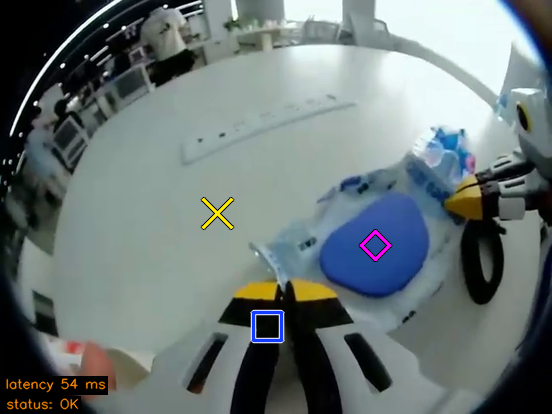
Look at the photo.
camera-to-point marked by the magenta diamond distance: 12.6 centimetres
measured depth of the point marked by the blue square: 6.4 centimetres
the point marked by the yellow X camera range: 16.6 centimetres
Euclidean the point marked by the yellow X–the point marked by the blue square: 12.3 centimetres
